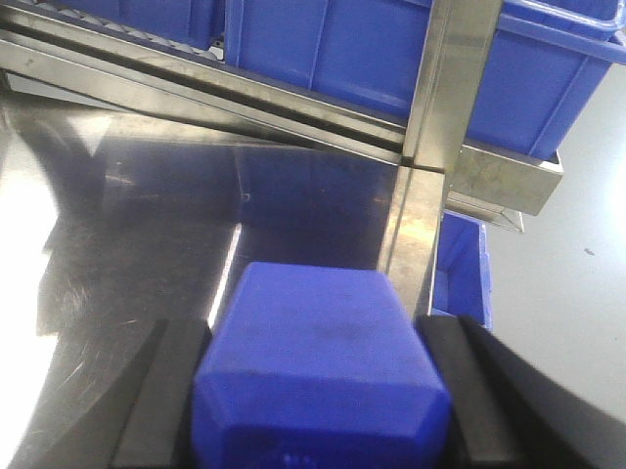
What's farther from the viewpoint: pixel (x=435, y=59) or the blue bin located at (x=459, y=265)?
blue bin located at (x=459, y=265)
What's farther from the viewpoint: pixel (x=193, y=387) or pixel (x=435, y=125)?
pixel (x=435, y=125)
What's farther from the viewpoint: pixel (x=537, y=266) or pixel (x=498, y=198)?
pixel (x=537, y=266)
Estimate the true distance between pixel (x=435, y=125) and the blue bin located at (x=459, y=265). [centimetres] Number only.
80.8
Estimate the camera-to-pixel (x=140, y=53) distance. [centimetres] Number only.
62.3
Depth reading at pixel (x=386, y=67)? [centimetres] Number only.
58.6
